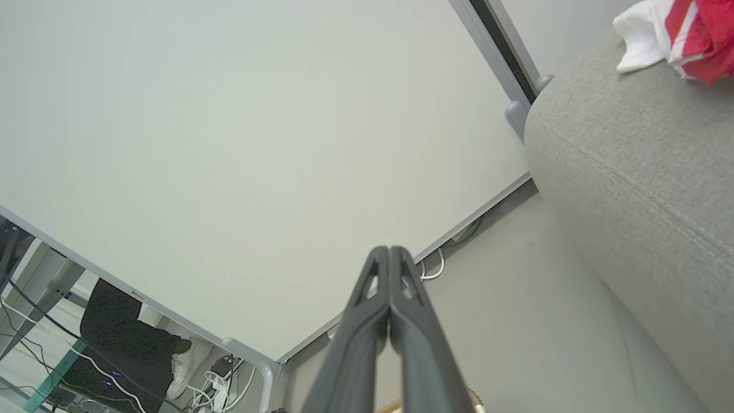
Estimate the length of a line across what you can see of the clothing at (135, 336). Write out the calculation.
Actual size ≈ 45.6 cm
Edges: (86, 306), (170, 357)
Apparent size = √((170 - 86)² + (357 - 306)²) = 98 px
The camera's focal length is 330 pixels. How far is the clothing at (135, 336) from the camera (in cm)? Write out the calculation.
Distance = focal length × actual size / apparent size = 330 × 45.6 / 98 = 153.6 cm
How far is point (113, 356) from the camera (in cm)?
152.9
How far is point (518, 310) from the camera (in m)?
0.65
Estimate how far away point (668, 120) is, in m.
0.23
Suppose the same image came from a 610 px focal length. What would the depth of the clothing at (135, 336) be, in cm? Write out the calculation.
Distance = focal length × actual size / apparent size = 610 × 45.6 / 98 = 283.8 cm
